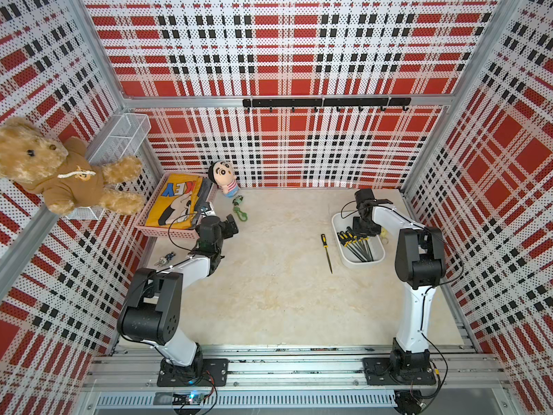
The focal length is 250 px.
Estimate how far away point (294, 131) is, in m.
1.051
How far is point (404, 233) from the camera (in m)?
0.587
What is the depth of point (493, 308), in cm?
78.5
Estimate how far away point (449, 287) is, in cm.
97.3
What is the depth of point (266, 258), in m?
1.000
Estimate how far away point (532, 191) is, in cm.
66.2
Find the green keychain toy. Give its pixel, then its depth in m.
(243, 216), 1.140 m
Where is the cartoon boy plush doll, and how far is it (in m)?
(223, 173), 1.104 m
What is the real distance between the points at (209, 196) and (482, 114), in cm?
103.1
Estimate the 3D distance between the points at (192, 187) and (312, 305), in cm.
70.5
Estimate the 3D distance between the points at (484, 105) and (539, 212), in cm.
38.8
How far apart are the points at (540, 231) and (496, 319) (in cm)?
31.0
